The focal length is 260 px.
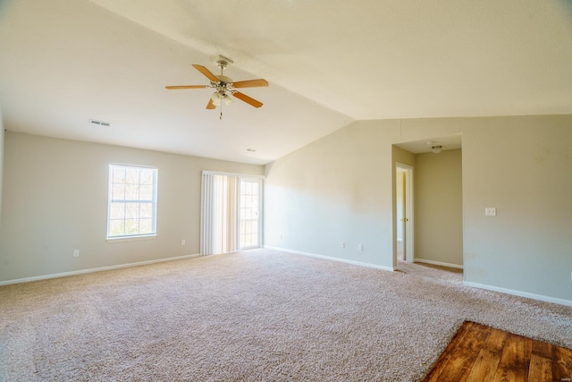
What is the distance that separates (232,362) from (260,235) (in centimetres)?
536

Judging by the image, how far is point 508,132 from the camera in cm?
387

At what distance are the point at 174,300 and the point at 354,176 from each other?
4021 mm

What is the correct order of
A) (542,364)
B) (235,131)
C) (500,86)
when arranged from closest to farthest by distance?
1. (542,364)
2. (500,86)
3. (235,131)

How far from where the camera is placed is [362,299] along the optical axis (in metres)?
3.56

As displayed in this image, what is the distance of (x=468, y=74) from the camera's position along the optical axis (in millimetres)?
2727

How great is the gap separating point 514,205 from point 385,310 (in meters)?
2.51

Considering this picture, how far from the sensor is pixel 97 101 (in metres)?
3.64

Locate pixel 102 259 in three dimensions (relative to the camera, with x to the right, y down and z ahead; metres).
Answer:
(-3.47, 1.30, 4.96)

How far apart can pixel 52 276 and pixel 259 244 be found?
4.42 metres

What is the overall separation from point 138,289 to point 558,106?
6.17 metres

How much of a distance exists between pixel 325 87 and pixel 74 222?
4.88 m

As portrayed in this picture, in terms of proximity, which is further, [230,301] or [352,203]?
[352,203]

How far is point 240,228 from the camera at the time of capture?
716 centimetres

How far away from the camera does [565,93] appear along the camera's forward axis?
2.90m

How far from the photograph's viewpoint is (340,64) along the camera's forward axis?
289 cm

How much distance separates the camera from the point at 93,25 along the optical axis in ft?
7.83

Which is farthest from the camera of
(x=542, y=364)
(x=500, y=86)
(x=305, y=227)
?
(x=305, y=227)

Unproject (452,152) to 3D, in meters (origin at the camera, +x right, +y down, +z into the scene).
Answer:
(3.46, -0.80, 5.45)

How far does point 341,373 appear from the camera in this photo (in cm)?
202

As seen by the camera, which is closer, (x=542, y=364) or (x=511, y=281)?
(x=542, y=364)

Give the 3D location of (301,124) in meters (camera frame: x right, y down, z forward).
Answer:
(0.32, -1.34, 5.30)
